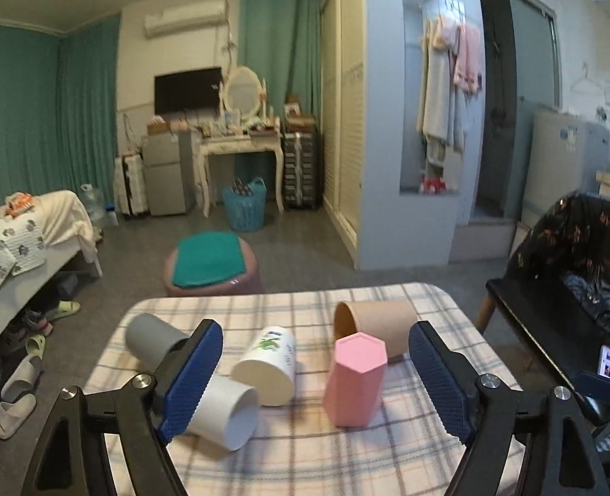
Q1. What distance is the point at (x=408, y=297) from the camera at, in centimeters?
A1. 46.9 cm

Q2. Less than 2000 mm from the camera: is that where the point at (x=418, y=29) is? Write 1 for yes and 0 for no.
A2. 1

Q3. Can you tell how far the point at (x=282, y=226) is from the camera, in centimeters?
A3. 222.6 cm

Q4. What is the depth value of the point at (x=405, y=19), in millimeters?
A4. 1027 mm

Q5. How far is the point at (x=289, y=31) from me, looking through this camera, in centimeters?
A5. 217.7 cm

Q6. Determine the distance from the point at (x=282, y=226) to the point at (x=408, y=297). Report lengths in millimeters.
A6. 1811 mm

